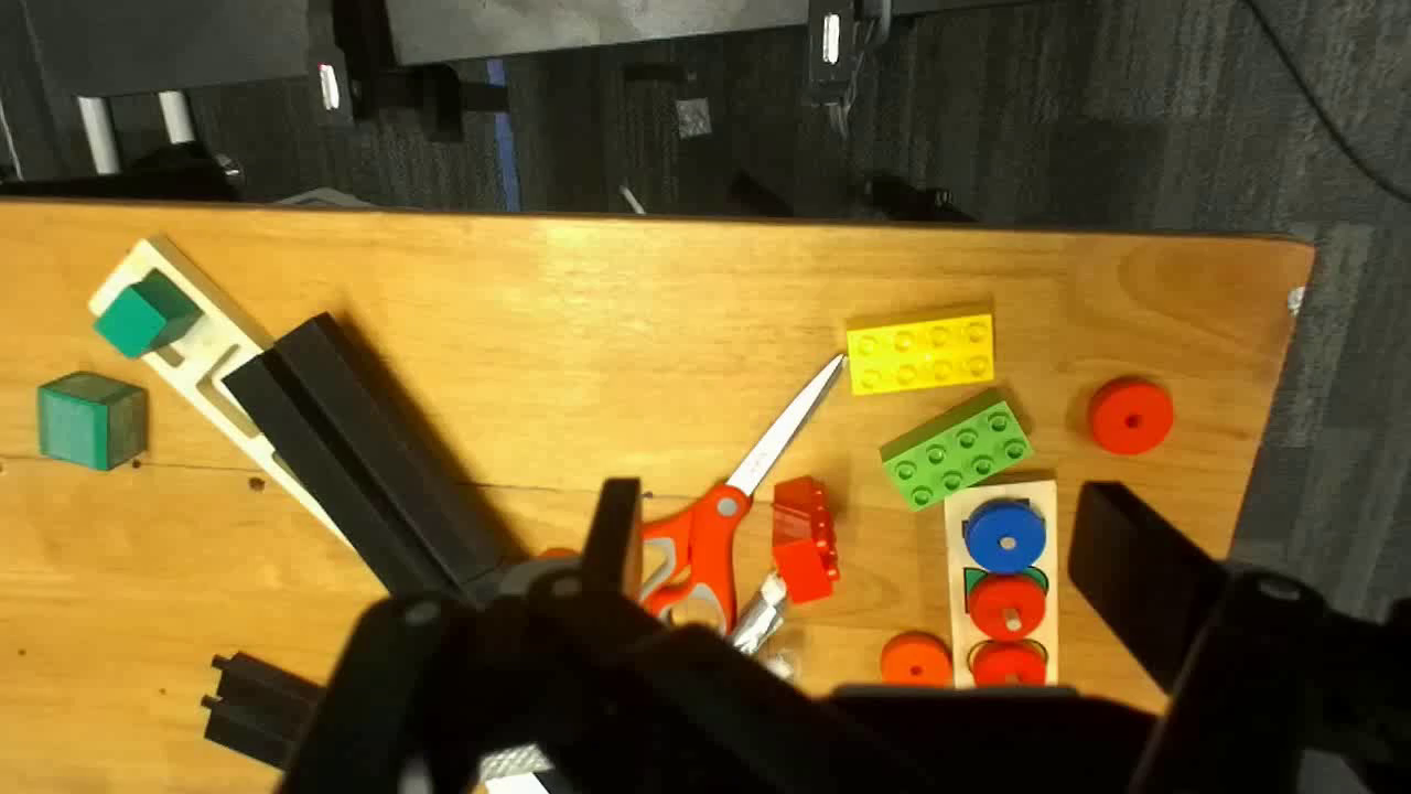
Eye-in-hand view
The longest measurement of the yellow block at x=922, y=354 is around 6.5 cm.
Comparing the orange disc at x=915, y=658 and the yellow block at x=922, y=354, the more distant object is the orange disc.
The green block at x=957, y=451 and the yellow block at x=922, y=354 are 5.2 cm apart.
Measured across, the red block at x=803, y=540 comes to 2.9 cm.
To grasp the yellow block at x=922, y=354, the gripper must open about 3.4 cm.
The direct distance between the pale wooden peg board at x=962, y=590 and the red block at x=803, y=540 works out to 11.0 cm.
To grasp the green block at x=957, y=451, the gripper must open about 3.7 cm.
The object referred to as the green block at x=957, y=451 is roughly 6.6 cm long.
